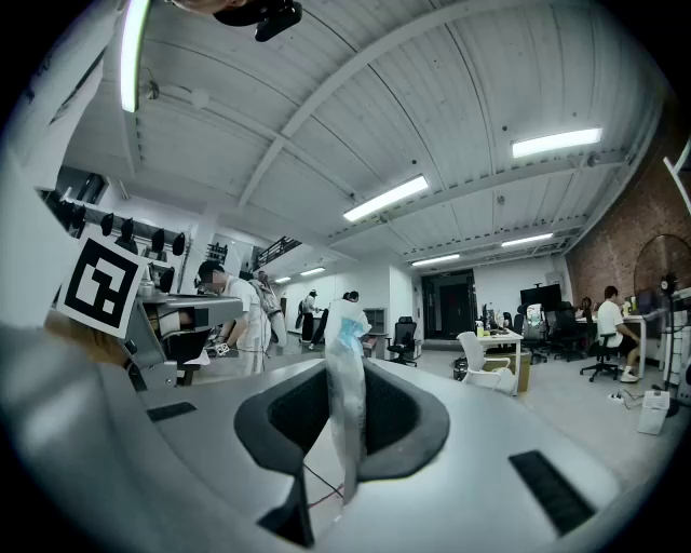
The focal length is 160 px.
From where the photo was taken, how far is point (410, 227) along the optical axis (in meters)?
3.12

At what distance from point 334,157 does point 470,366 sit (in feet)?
8.63

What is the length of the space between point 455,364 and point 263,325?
2490 mm

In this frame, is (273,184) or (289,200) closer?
(273,184)

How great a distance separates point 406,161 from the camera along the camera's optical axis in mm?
1672

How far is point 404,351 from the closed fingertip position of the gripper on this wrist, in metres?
3.54

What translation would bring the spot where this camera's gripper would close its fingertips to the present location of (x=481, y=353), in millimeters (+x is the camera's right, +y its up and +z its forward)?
(1398, -743, 1214)

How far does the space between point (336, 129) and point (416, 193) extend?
57.83 inches

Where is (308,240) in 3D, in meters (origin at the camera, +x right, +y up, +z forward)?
(-0.832, 0.788, 3.346)

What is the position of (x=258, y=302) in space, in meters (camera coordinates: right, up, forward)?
(-0.804, -0.231, 1.355)

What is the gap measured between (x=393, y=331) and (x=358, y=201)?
2.87m

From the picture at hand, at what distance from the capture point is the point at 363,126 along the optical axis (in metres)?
1.30

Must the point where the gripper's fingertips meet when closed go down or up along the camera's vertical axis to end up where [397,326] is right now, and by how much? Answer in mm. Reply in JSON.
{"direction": "down", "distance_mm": 1064}

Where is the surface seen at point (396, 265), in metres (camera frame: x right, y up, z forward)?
(1.295, 0.322, 4.157)

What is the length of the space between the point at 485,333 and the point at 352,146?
2.92 metres

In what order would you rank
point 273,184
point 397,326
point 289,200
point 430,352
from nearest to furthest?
1. point 273,184
2. point 289,200
3. point 397,326
4. point 430,352

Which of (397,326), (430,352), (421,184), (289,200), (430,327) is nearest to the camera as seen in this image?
(421,184)

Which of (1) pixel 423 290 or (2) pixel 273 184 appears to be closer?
(2) pixel 273 184

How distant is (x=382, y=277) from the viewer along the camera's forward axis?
3926 millimetres

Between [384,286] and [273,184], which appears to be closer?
[273,184]

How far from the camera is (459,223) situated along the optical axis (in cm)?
278.6

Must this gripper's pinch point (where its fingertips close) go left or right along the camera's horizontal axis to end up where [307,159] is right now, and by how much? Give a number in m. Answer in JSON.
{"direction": "left", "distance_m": 0.486}

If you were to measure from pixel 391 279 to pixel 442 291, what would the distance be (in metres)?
2.38

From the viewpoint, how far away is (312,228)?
333.5 centimetres

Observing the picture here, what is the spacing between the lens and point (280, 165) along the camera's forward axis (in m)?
1.77

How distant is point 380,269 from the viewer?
4.00 m

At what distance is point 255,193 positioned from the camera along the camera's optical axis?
2.25m
